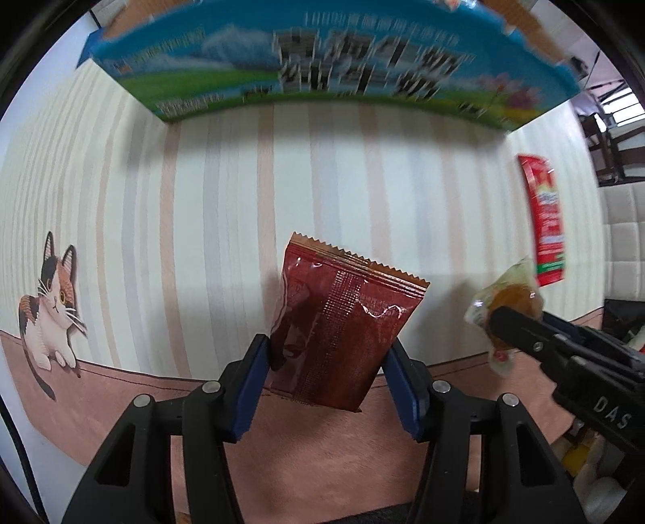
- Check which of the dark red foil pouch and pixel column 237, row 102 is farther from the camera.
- pixel column 237, row 102
